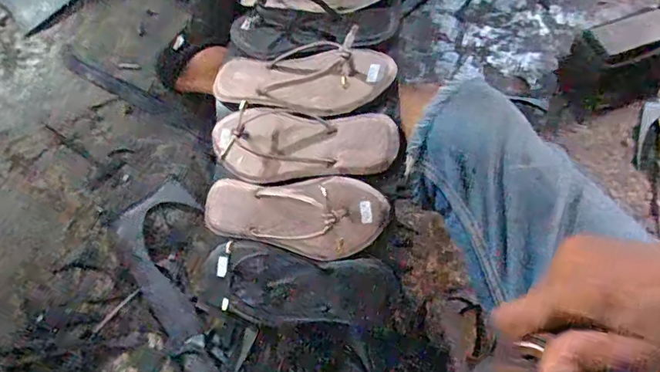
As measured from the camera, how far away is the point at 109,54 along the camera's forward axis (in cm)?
76.1

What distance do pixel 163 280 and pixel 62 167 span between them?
23.1 cm

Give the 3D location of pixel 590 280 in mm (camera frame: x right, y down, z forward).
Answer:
(147, 53, 269)

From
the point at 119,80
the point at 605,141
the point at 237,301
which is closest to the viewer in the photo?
the point at 237,301

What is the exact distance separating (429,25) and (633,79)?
306 millimetres

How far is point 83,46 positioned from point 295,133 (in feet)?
1.45

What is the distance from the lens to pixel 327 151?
21.54 inches

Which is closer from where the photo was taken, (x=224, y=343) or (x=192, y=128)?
(x=224, y=343)

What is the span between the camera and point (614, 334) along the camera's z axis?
0.826 feet

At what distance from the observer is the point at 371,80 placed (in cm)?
55.8

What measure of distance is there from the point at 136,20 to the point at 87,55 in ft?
0.32

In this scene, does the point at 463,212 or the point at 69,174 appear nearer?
the point at 463,212

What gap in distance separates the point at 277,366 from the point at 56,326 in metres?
0.29

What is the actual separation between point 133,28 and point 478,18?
1.839 ft

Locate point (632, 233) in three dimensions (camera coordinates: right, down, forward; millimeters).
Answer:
(272, 43, 429)

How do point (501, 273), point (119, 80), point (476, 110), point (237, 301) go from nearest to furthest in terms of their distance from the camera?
point (501, 273) → point (476, 110) → point (237, 301) → point (119, 80)

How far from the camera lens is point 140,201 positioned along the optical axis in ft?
2.20

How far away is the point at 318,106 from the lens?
1.848 feet

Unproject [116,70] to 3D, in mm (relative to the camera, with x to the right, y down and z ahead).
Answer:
(-335, -180, 746)

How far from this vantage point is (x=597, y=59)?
691 mm

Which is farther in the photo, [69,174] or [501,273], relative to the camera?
[69,174]

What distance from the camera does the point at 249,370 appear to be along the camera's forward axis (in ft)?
1.90

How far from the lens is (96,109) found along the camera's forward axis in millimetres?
728
